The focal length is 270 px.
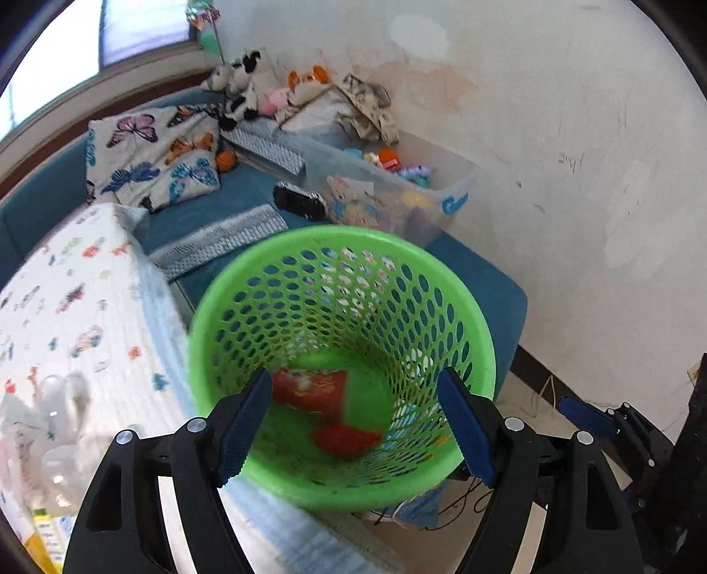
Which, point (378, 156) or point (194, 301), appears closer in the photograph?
point (194, 301)

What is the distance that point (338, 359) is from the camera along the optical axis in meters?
0.46

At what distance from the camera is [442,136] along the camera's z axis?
655mm

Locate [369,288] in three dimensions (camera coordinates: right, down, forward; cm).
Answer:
(2.1, -1.6, 34.5)

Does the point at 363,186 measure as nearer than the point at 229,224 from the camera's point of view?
Yes

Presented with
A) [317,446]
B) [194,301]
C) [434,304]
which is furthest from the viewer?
[194,301]

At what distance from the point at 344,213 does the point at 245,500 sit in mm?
685

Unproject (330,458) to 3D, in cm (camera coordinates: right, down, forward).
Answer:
(-3.2, 22.4, 34.1)

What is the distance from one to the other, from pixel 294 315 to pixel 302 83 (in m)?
0.88

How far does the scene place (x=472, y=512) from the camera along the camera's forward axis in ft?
1.87

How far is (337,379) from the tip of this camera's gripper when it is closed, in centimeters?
25.3

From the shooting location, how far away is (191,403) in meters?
0.17

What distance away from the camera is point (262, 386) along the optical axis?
0.327 ft

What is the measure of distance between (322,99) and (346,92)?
0.377 feet

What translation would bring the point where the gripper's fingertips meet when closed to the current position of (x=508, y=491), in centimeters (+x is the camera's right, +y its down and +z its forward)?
(3.7, 1.0, -8.6)

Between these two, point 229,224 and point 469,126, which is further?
point 229,224

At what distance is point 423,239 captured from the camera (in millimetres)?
701

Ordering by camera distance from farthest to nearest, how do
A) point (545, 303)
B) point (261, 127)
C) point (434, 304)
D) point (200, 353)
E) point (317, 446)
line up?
point (261, 127) → point (545, 303) → point (317, 446) → point (434, 304) → point (200, 353)

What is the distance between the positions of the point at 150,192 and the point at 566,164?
50.51 inches

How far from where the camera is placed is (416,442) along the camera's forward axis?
253mm

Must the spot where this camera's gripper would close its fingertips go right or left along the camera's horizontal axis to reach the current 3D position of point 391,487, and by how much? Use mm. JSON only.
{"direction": "right", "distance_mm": 27}

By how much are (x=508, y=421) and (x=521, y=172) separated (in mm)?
743

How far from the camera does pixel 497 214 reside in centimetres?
68.6

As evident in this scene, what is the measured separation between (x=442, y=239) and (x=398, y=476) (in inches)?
29.44

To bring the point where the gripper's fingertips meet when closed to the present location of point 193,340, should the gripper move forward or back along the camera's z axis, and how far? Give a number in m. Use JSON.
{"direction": "forward", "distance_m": 0.063}

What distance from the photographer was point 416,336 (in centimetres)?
34.2

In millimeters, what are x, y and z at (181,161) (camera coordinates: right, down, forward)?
(-639, -522, 773)
